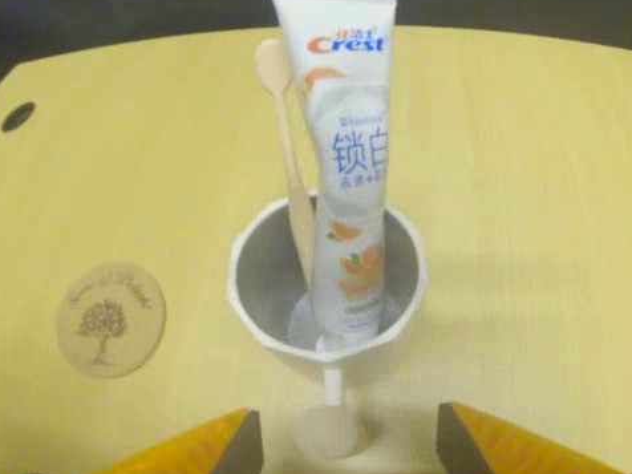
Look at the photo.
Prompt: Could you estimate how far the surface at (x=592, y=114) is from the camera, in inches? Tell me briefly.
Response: Looking through the camera, the surface at (x=592, y=114) is about 12.3 inches away.

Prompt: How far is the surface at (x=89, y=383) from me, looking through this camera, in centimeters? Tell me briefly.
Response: The surface at (x=89, y=383) is at a depth of 24.8 centimeters.

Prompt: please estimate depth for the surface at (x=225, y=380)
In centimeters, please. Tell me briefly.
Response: The estimated depth of the surface at (x=225, y=380) from the camera is 24.2 centimeters.

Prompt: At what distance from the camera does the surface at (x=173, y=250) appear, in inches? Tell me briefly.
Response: Measured from the camera, the surface at (x=173, y=250) is 11.8 inches away.

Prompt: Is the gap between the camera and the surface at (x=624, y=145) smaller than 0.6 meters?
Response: Yep

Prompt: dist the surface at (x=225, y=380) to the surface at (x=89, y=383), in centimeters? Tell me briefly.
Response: As the crow flies, the surface at (x=225, y=380) to the surface at (x=89, y=383) is 10.2 centimeters.

